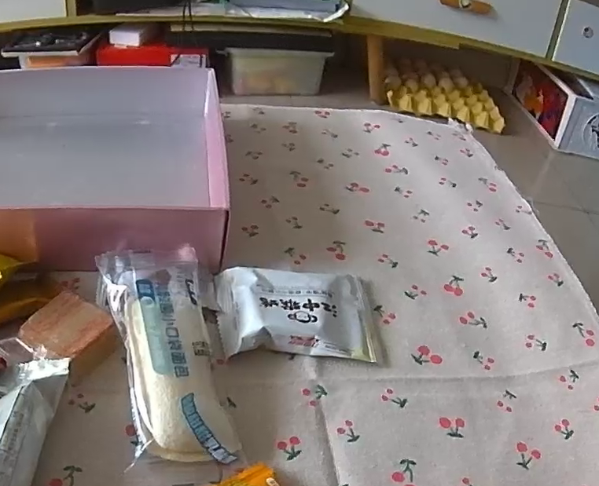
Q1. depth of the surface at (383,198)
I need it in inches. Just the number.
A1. 16.7

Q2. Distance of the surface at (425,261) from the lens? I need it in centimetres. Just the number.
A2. 37.2

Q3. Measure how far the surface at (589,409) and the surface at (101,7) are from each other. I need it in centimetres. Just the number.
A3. 107.9

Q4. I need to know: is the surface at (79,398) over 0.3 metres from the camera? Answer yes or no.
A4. no

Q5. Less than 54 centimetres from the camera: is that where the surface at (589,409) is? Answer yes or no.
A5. yes

